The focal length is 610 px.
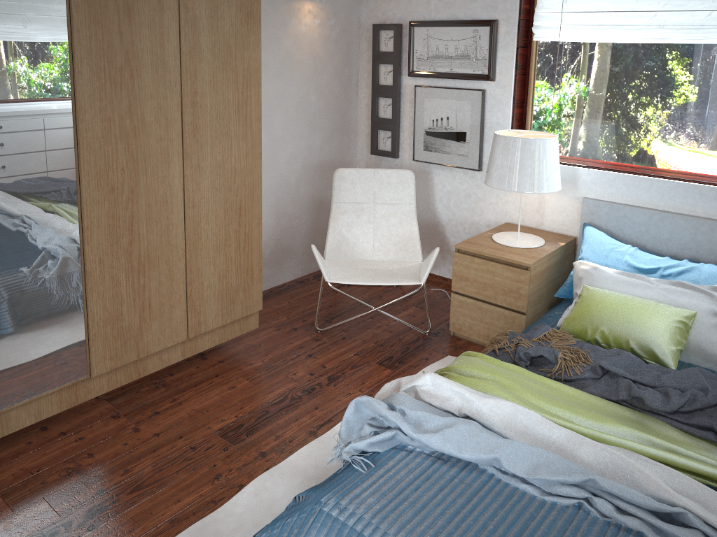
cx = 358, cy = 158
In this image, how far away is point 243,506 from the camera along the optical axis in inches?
79.6

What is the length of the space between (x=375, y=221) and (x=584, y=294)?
4.50 ft

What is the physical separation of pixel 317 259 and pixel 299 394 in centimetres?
73

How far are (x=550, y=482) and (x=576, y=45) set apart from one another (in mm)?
2438

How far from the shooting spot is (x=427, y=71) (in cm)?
392

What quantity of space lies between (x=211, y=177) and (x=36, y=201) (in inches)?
29.1

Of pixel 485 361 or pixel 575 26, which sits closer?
pixel 485 361

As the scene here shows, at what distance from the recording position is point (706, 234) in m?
2.99

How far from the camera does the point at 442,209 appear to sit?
158 inches

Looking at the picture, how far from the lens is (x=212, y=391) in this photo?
2.72m

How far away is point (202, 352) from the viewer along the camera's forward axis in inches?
121

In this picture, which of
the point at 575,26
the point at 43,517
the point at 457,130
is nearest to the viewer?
the point at 43,517

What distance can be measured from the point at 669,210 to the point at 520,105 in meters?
1.01

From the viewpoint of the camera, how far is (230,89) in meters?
2.73

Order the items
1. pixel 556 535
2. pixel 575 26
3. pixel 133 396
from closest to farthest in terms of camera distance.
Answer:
pixel 556 535 < pixel 133 396 < pixel 575 26

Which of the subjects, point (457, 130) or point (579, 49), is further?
point (457, 130)

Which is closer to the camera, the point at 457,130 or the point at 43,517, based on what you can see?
the point at 43,517

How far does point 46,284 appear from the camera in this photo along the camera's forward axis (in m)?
2.22

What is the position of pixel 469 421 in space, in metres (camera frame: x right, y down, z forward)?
(0.34, 0.81, 1.88)

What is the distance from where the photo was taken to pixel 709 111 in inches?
121

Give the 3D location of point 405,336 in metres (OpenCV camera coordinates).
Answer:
(0.25, 0.97, 3.29)

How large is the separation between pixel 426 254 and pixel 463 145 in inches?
32.4

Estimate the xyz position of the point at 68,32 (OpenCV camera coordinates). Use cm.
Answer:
(-103, -44, 217)
